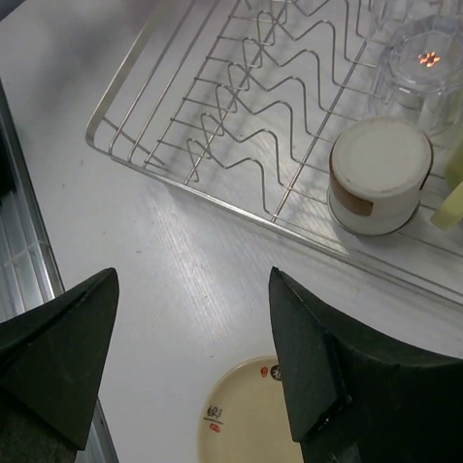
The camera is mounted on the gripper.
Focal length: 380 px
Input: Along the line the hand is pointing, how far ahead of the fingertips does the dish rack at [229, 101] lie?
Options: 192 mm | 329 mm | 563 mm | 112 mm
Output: 329 mm
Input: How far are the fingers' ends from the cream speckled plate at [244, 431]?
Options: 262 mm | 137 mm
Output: 262 mm
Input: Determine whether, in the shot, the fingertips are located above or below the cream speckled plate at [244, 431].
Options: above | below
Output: above
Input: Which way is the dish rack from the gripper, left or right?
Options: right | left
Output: right
